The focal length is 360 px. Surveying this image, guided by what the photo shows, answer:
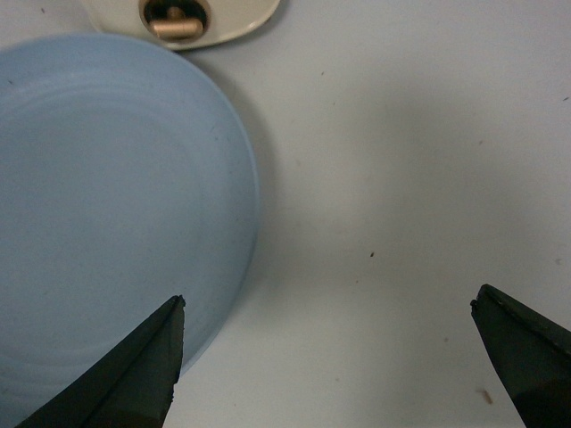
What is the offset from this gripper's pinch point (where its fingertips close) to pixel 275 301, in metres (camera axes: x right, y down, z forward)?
(-0.014, 0.024, 0.096)

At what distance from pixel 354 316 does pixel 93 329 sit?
143 mm

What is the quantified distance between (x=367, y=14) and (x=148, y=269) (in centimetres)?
22.4

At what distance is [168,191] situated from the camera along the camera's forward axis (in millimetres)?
213

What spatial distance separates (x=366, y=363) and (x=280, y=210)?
96 mm

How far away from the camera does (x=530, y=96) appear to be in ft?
0.736

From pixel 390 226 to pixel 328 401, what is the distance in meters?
0.100

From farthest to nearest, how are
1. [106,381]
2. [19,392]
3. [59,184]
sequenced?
[59,184] > [19,392] > [106,381]

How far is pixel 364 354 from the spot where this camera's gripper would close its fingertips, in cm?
10.6

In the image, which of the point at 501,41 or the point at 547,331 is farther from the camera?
the point at 501,41

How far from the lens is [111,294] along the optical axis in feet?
0.648

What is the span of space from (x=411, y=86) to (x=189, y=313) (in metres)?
0.195

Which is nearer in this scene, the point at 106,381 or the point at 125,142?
the point at 106,381

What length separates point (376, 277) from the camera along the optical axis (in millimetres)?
198

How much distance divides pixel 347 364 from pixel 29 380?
16.8cm

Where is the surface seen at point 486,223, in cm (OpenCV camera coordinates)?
(11.6, 0.3, 20.4)

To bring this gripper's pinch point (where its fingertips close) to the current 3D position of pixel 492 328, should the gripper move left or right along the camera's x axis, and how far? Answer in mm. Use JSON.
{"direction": "right", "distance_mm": 47}

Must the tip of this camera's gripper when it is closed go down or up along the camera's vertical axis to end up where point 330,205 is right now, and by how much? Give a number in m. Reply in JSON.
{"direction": "up", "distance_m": 0.030}

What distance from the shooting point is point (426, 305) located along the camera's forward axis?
0.193 meters

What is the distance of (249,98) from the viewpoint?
0.232 m

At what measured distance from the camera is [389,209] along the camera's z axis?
8.21 inches

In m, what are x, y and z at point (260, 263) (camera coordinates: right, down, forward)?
(-0.015, 0.026, 0.203)

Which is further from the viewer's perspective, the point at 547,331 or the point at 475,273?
the point at 475,273

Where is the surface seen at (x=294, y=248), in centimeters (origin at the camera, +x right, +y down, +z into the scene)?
(0.5, 1.7, 20.4)

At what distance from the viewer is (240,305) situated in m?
0.197

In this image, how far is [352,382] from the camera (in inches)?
7.25

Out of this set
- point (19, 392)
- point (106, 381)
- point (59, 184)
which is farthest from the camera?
point (59, 184)
